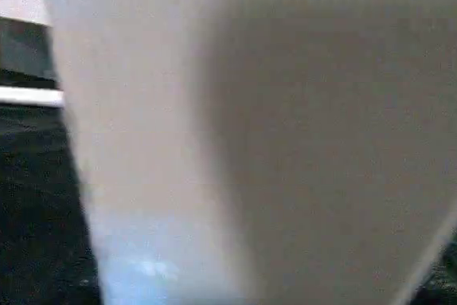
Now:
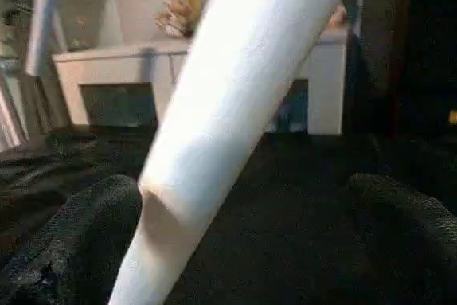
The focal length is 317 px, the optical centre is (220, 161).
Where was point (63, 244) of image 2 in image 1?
on the gripper
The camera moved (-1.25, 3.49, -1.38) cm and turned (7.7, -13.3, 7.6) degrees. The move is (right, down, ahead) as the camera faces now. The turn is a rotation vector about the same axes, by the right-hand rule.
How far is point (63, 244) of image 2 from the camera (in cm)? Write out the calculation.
Match in image 1: it moves with the camera, so can't triangulate
Depth ≈ 6.9 cm
